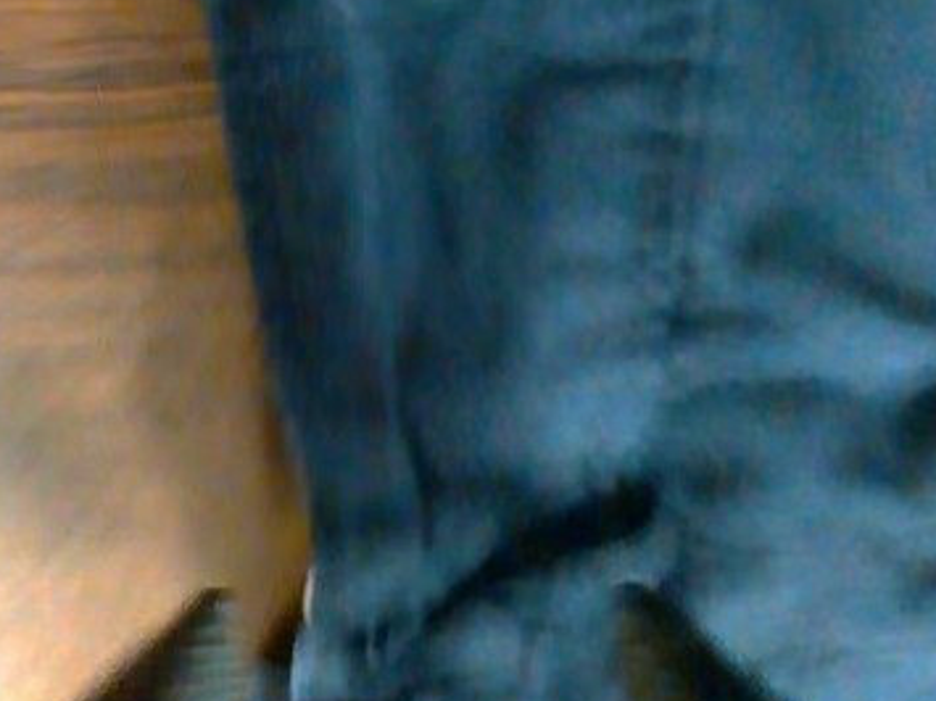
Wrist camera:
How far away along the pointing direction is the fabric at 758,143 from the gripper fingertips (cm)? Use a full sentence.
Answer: Depth-wise, along the approach, the fabric at 758,143 lies in front of the fingers by 2.4cm.
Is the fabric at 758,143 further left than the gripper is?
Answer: no
